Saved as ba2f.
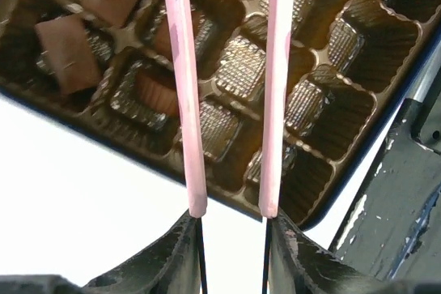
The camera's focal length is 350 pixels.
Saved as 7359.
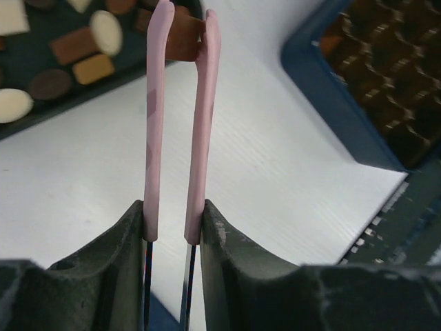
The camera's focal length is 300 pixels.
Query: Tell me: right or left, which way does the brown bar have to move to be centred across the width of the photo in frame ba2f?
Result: right
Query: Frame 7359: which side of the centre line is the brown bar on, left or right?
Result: left
